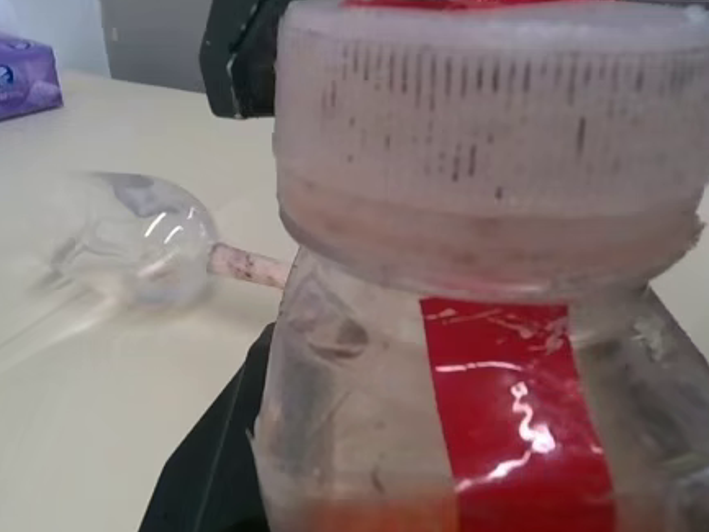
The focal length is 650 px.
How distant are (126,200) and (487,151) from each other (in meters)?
0.319

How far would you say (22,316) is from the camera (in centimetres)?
34.5

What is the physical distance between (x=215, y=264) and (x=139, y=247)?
4.3 cm

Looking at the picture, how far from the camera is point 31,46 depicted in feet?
2.170

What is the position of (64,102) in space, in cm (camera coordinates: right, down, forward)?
(-31.2, -17.8, 71.6)

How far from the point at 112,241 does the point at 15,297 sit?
64 millimetres

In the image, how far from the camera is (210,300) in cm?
35.4

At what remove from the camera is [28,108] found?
667mm

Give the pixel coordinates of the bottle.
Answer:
(496, 411)

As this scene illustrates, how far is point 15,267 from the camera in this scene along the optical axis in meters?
0.388

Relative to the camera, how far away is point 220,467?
6.6cm

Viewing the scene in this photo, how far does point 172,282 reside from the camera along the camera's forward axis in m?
0.348

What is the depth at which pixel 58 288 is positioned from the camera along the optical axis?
368mm

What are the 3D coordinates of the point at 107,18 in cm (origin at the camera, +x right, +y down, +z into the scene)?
(-32.3, -32.5, 86.5)
